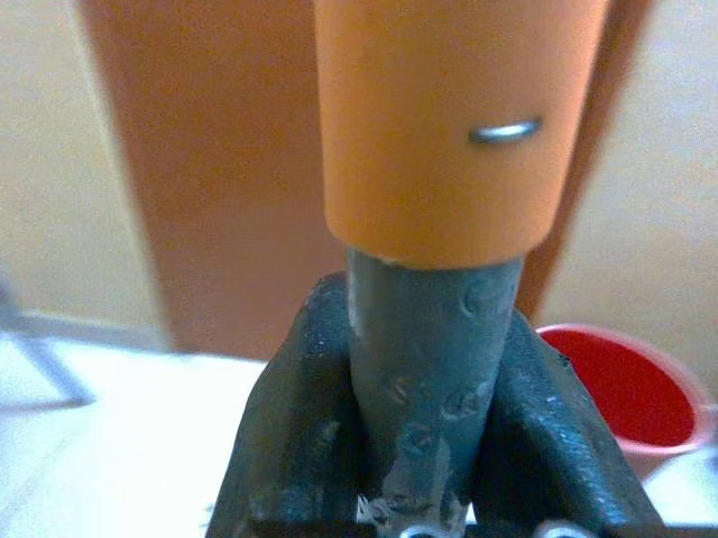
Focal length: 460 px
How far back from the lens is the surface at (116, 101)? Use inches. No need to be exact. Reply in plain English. Approximately 32 inches.
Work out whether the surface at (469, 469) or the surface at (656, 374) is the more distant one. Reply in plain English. The farther one is the surface at (656, 374).
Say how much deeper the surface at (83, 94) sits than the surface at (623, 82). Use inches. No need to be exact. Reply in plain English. Around 5 inches, I think.
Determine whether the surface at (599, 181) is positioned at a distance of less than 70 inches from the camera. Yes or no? yes
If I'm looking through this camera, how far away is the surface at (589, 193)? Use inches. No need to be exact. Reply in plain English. I'd estimate 32 inches.
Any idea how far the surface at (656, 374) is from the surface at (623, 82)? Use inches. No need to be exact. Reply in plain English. Just about 21 inches.
